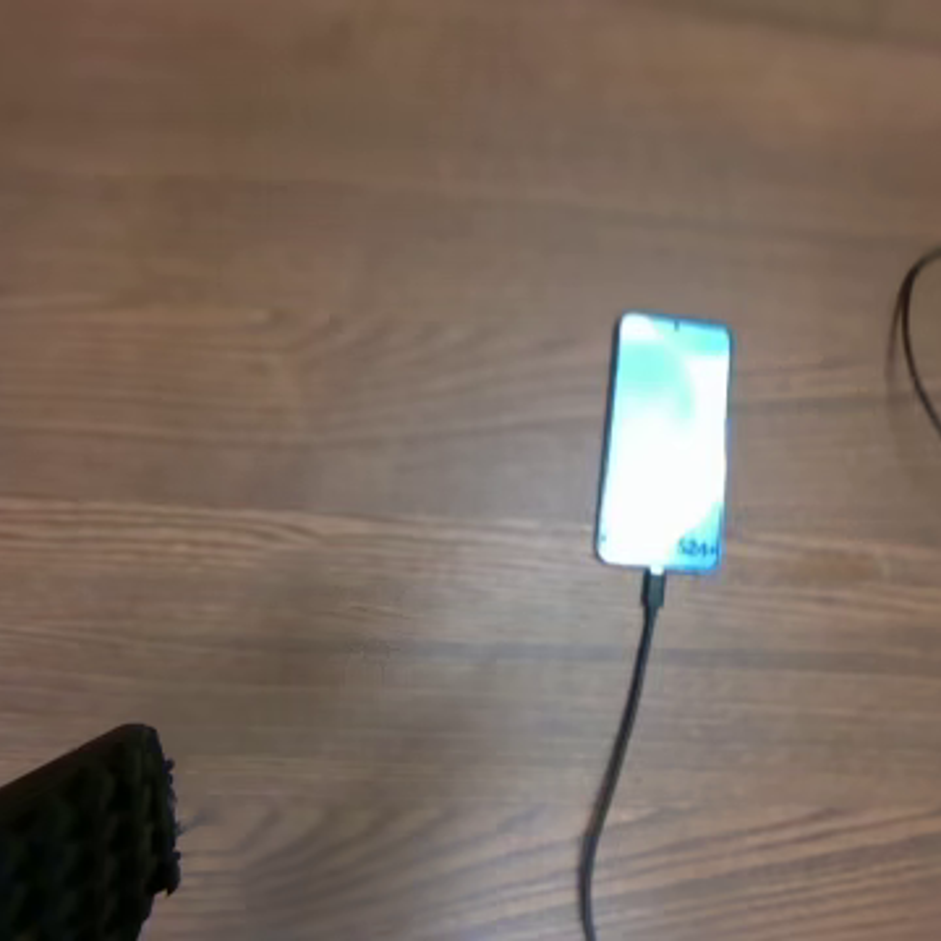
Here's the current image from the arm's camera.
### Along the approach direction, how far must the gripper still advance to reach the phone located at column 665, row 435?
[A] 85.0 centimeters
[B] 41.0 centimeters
[B]

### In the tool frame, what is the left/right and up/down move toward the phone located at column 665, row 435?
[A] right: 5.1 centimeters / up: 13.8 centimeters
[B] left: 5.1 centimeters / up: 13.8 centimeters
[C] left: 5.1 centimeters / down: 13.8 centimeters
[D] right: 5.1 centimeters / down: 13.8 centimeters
[D]

